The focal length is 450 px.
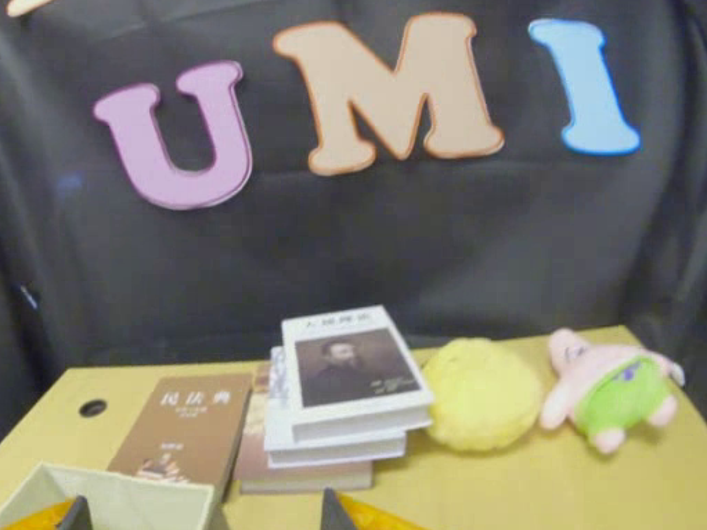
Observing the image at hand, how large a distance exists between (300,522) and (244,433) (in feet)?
0.540

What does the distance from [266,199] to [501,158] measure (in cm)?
45.9

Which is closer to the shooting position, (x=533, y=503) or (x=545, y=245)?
(x=533, y=503)

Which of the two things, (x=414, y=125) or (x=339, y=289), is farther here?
(x=339, y=289)

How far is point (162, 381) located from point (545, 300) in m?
0.750

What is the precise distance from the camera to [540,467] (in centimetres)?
50.2

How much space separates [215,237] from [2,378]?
59.8 cm

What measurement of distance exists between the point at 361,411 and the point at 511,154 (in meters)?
0.597

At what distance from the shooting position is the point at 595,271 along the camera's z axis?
83.2 centimetres

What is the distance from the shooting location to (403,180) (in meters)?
0.828

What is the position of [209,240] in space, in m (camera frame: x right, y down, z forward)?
(-0.288, -0.062, 0.891)

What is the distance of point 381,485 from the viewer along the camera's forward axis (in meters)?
0.498

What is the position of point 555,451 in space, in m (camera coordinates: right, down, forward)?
(0.294, 0.260, 0.524)

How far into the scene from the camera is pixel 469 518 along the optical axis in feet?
1.431

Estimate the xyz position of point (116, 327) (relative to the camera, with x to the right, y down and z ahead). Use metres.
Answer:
(-0.548, 0.160, 0.946)

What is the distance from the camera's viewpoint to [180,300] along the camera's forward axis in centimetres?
93.3

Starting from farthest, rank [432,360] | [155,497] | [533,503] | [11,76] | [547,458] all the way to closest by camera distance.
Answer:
[11,76]
[432,360]
[547,458]
[533,503]
[155,497]

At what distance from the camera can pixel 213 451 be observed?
0.515m

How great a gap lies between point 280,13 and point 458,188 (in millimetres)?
484

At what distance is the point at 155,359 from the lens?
0.910 m

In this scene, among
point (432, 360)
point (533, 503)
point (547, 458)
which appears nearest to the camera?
point (533, 503)

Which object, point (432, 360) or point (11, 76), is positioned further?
point (11, 76)

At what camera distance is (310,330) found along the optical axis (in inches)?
27.74
